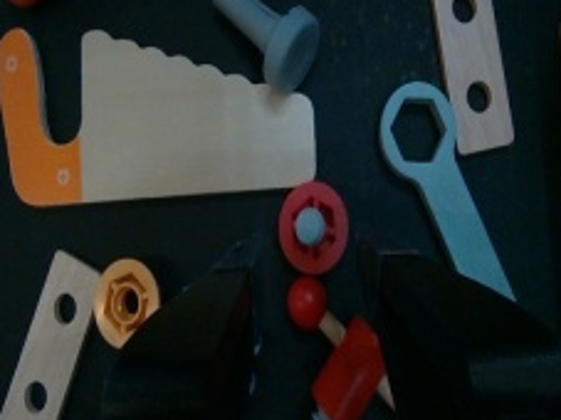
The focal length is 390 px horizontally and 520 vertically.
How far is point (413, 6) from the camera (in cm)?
20.5
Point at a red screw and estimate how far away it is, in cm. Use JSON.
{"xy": [349, 374], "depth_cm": 17.5}
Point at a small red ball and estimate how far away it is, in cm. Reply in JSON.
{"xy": [305, 302], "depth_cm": 18.0}
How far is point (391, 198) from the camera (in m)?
0.20
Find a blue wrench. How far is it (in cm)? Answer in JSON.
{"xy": [436, 149], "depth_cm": 19.3}
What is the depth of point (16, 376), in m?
0.20
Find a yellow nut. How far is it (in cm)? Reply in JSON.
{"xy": [124, 302], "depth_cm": 19.5}
